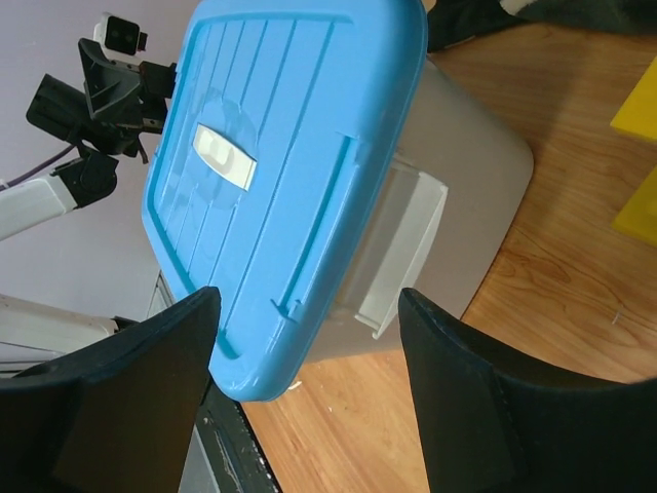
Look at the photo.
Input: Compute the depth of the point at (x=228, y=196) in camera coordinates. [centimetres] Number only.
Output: 27.7
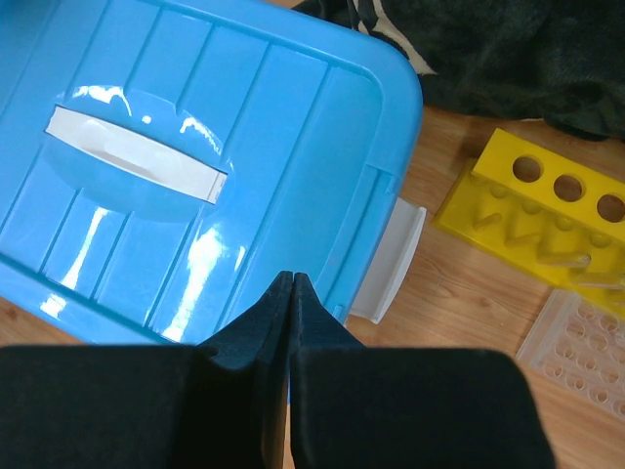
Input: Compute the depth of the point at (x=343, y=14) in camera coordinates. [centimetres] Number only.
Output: 38.8
